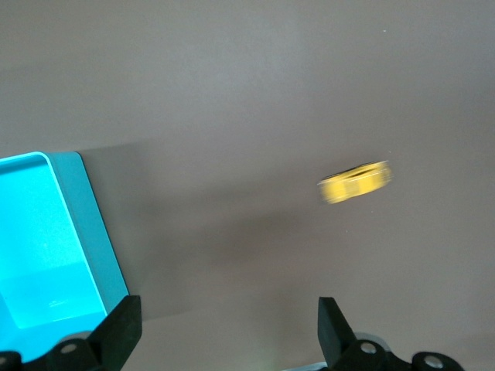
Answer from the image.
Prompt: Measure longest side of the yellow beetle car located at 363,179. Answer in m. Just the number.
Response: 0.130

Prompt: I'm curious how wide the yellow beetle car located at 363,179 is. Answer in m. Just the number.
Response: 0.052

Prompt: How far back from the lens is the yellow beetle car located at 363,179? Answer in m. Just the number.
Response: 0.536

